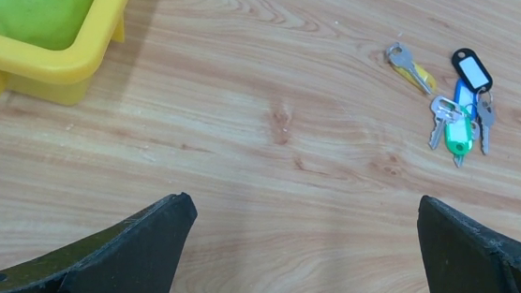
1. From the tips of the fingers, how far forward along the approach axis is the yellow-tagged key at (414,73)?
19.4 cm.
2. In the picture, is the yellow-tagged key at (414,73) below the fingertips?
No.
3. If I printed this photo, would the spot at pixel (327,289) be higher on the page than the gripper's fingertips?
No.
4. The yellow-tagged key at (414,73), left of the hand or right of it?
Right.
